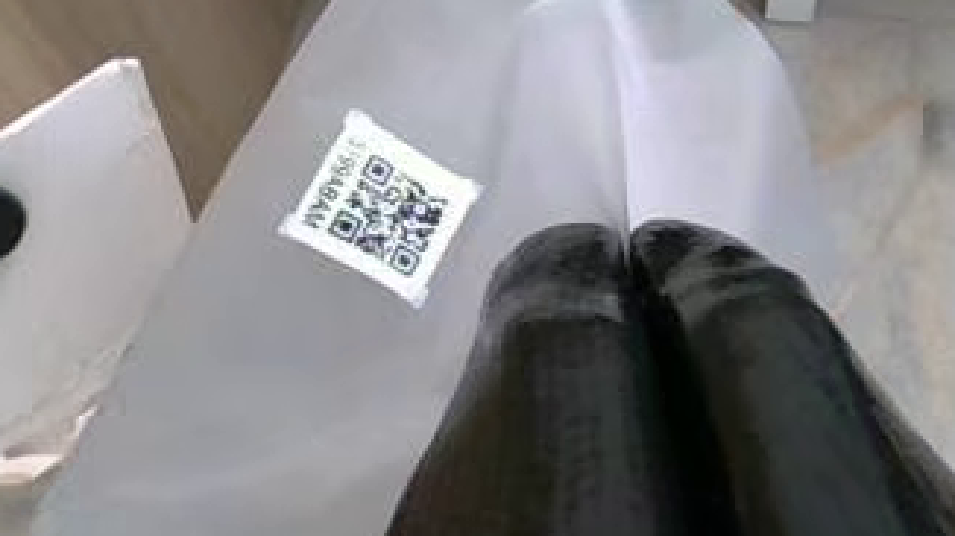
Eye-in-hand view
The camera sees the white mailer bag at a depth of five inches.
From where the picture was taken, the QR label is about five inches away.
